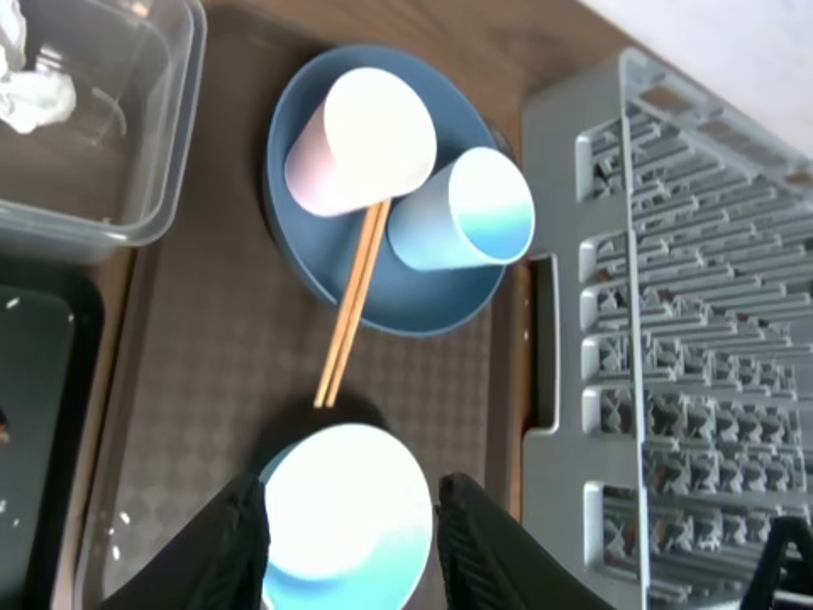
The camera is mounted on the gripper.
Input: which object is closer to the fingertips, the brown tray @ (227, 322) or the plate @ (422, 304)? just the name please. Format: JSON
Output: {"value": "brown tray"}
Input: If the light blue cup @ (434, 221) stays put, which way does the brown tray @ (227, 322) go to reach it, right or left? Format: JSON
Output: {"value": "right"}
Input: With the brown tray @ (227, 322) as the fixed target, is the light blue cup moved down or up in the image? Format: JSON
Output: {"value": "down"}
